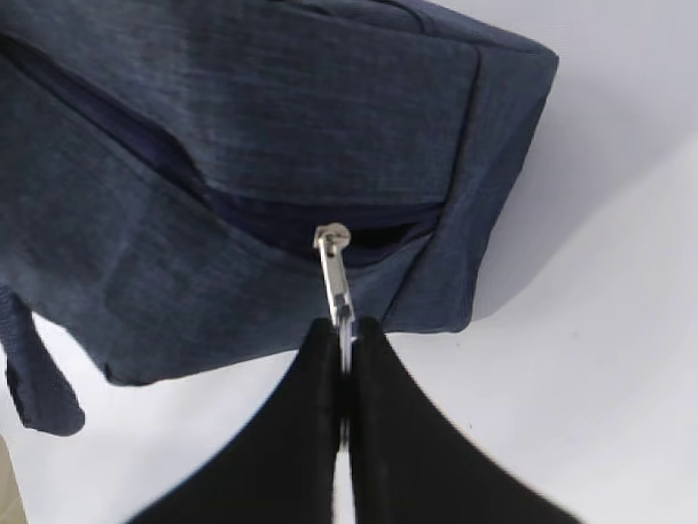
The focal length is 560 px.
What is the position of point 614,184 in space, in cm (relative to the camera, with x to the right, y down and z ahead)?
(11.1, -3.3, 23.6)

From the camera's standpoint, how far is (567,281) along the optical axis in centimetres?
23.8

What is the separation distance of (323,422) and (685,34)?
9.41 inches

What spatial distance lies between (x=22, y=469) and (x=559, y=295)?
0.406 metres

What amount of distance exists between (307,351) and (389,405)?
2.2cm

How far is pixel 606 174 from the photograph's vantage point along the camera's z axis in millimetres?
238

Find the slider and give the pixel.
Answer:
[331,234]

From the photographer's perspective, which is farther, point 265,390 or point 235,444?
point 265,390

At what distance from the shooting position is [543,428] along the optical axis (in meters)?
0.232

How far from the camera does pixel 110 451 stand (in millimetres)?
376

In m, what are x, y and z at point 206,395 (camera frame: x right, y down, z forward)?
(-0.085, 0.079, 0.340)

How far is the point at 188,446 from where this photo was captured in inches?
13.35

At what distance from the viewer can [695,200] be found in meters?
0.218

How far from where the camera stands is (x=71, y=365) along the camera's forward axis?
42.0cm

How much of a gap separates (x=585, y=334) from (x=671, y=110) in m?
0.098

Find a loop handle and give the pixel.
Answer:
[25,377]

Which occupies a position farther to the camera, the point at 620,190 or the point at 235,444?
the point at 620,190

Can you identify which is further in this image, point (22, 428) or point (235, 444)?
point (22, 428)

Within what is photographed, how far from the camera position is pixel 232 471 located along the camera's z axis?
69mm
